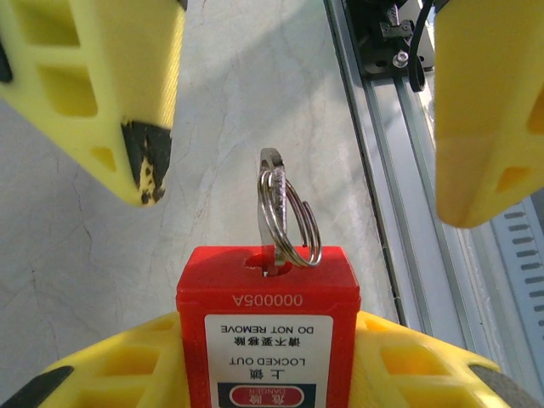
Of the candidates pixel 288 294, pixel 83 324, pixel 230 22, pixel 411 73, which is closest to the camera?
pixel 288 294

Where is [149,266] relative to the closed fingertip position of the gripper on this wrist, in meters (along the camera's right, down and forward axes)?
(-0.095, 0.014, 0.172)

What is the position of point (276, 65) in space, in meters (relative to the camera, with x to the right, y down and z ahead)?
(0.009, -0.129, 0.309)

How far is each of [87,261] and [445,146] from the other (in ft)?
0.883

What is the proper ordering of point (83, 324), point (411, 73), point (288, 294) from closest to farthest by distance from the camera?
point (288, 294)
point (83, 324)
point (411, 73)

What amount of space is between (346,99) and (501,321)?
223 mm

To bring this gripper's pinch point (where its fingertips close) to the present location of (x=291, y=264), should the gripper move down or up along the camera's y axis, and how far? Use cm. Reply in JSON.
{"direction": "up", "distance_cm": 2.2}

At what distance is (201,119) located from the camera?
0.295 metres

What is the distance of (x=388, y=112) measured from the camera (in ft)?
0.986

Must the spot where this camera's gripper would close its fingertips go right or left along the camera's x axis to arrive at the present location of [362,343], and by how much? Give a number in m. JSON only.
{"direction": "right", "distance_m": 0.020}

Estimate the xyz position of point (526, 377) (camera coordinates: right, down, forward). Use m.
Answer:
(0.196, 0.131, 0.251)

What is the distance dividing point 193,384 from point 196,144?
9.42 inches

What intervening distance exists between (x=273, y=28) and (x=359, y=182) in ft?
0.559

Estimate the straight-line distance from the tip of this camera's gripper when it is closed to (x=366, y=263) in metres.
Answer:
0.194

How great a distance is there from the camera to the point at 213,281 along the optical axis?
0.226 feet

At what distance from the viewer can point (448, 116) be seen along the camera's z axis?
0.262 ft

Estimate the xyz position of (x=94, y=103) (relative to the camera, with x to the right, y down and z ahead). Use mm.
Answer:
(-39, -23, 76)

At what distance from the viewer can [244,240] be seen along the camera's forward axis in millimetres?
272

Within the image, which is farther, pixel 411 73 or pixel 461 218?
pixel 411 73

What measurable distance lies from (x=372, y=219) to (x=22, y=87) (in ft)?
0.835

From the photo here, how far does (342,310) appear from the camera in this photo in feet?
0.221

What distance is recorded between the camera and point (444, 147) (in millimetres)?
81

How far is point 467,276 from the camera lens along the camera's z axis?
0.877 feet

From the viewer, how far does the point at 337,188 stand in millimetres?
283

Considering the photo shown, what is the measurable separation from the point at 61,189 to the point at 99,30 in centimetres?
26.4

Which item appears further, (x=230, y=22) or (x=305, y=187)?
(x=230, y=22)
